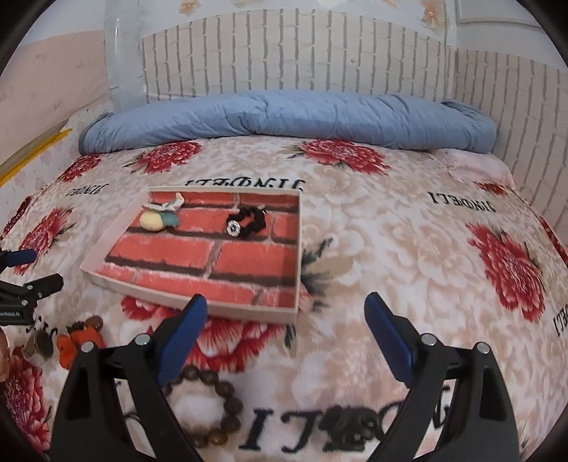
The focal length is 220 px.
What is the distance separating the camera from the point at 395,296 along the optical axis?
0.820 ft

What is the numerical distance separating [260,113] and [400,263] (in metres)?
0.66

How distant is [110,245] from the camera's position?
11.70 inches

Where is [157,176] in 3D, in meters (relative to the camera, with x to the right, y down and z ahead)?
(-0.350, -0.157, 0.513)

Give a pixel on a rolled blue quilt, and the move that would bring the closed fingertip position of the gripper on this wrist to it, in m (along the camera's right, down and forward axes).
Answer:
(284, 117), offset (-0.001, -0.433, 0.550)

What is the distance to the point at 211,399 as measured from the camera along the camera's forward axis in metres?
0.16

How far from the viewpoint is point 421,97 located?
34.83 inches

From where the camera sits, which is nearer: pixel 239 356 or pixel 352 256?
pixel 239 356

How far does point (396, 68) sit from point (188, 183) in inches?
46.10

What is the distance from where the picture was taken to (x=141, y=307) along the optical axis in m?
0.23

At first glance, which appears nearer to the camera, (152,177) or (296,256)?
(296,256)

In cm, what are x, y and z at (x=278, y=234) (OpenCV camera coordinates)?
(-1.0, 0.2, 34.4)

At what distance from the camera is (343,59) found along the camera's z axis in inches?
32.55

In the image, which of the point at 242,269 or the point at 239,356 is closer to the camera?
the point at 239,356

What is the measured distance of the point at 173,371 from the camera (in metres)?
0.07

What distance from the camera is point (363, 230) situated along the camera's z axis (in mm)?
346

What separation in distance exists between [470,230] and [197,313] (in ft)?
1.71

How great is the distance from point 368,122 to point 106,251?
0.82 meters
